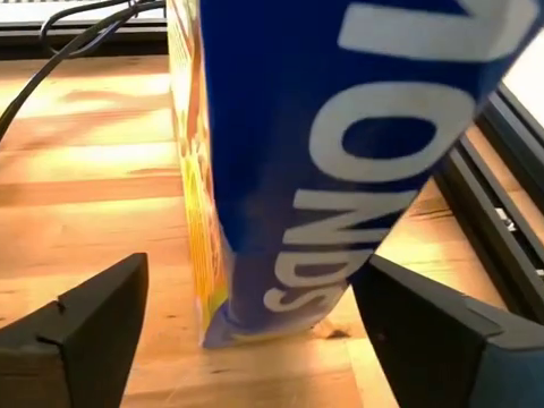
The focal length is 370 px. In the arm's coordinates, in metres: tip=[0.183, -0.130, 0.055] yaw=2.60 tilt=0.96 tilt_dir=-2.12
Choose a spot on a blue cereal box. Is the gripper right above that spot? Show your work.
Blue cereal box: pixel (331, 90)
Spot straight below the gripper: (239, 335)
Gap right in the picture ≈ 0.003 m
Gap up in the picture ≈ -0.007 m (as if seen from straight overhead; perspective puts the point's pixel above the landing spot)
Picture right, in the arm's axes = (cos(yaw), sin(yaw)) = (cos(2.60), sin(2.60)) = (-0.857, 0.516)
Picture up, in the arm's axes = (-sin(yaw), cos(yaw)) = (-0.516, -0.857)
Move = gap right × picture right + gap up × picture up = 0.003 × (-0.857, 0.516) + (-0.007) × (-0.516, -0.857) = (0.001, 0.008) m
New position = tip + move = (0.183, -0.130) + (0.001, 0.008) = (0.184, -0.122) m
Length of the move = √(0.001² + 0.008²) = 0.008 m
Lined up (within 0.02 m)? 0.008 < 0.02, so yes
